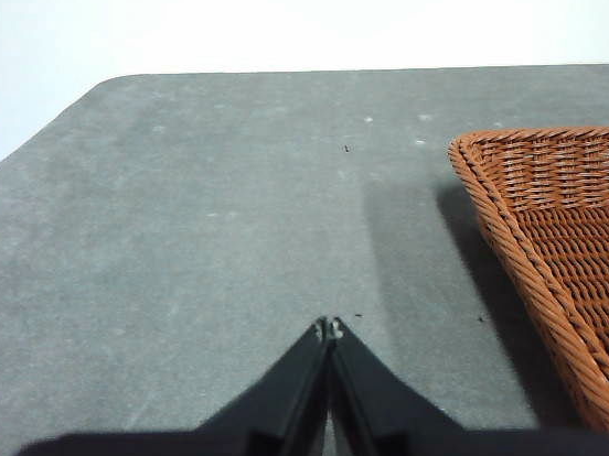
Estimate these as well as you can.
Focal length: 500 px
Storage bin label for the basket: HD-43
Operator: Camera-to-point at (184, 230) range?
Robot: ~394 mm.
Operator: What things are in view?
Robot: Wicker basket, grey surface, gripper fingers
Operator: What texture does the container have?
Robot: Woven wicker
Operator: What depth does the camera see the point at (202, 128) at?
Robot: ~572 mm.
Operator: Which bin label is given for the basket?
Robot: The basket's bin label is HD-43.
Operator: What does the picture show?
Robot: A robot gripper's dark fingers point over a grey, slightly marked surface with part of a brown wicker basket on the right.
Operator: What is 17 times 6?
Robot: 17 times 6 is 102.
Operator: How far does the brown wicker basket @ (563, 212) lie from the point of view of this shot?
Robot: ~376 mm.
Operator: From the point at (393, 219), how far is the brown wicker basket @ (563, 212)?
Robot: ~129 mm.
